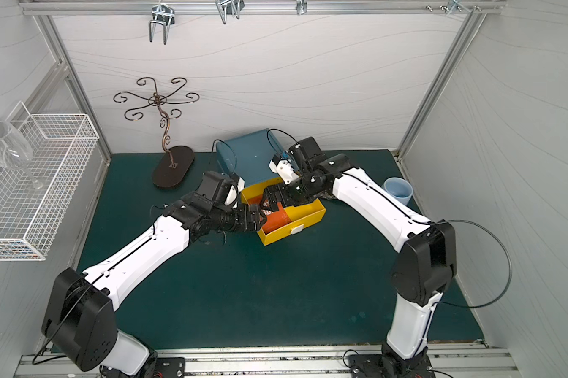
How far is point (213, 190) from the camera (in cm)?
63.1
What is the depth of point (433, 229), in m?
0.51
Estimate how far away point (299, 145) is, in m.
0.70
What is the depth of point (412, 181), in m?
1.23
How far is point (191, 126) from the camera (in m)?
1.18
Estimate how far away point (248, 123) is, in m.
1.17
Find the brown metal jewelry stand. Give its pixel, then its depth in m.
(175, 162), 1.170 m
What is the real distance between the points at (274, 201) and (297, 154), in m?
0.13
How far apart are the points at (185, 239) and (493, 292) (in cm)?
85.0
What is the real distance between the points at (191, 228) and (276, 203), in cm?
27.7
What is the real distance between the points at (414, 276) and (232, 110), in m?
0.82
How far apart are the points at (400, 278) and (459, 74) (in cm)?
77.4
